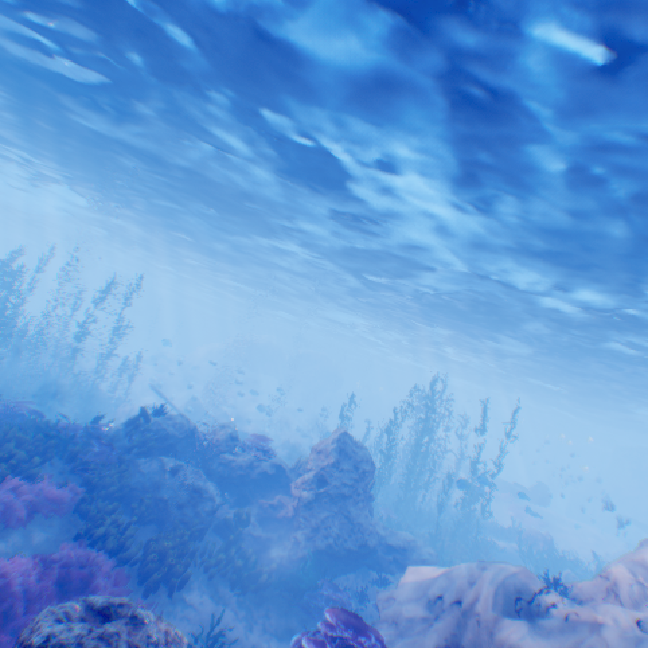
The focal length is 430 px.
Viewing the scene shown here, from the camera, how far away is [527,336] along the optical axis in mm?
25581

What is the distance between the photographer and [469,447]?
166 feet

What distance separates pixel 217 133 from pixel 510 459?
62392 millimetres

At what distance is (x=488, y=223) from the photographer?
14.1 meters

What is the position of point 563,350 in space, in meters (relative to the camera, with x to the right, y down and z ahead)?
(14.90, 1.61, 25.64)

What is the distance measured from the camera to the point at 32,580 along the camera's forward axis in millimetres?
7893

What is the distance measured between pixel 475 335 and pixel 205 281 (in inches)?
1257

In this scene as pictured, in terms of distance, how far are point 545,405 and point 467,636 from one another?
171ft

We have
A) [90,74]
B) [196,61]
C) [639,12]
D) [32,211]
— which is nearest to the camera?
[639,12]

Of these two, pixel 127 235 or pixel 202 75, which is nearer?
pixel 202 75

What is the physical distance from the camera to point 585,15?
658 cm

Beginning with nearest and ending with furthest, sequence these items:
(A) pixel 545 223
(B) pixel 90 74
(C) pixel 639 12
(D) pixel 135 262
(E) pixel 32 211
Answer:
(C) pixel 639 12 → (A) pixel 545 223 → (B) pixel 90 74 → (E) pixel 32 211 → (D) pixel 135 262

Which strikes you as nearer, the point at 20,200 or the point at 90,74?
the point at 90,74

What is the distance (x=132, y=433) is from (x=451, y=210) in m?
12.4

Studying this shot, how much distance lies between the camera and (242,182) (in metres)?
18.2

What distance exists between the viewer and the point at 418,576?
34.3ft

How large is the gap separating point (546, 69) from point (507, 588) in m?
9.71

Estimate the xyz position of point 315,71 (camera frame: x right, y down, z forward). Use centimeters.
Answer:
(-18, -599, 1020)

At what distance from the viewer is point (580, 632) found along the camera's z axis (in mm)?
5998

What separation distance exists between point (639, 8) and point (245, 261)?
1122 inches

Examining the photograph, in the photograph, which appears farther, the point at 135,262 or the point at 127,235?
the point at 135,262

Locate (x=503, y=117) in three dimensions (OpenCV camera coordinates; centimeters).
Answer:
(404, -463, 932)

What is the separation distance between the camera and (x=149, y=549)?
33.6ft
